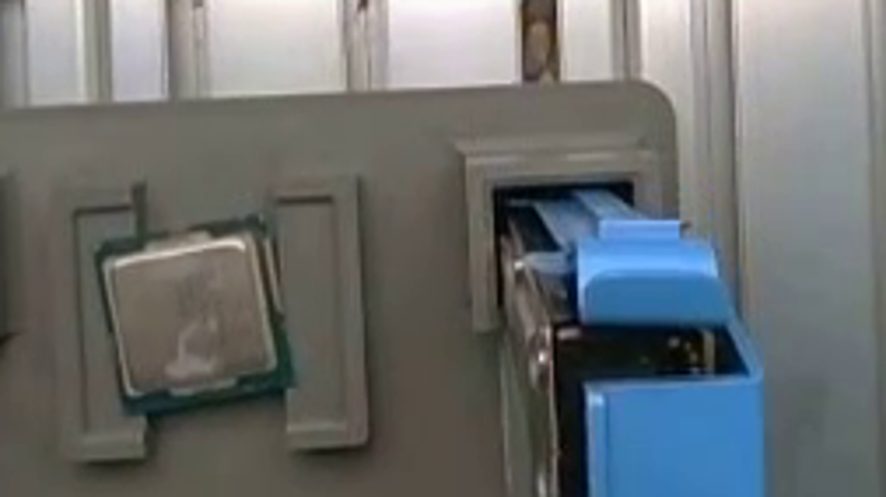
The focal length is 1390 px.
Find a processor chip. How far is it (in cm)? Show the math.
Position in the image: (190, 299)
Edges: (178, 235), (211, 397)
Span in pixels = √((211 − 178)² + (397 − 235)²) = 165 px
Physical span ≈ 3.5 cm
Distance from the camera = focal length × physical span / span in pixels = 1390 × 3.5 / 165 = 29.5 cm
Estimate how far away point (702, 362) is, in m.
0.162
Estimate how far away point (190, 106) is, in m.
0.308
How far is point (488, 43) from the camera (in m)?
0.318
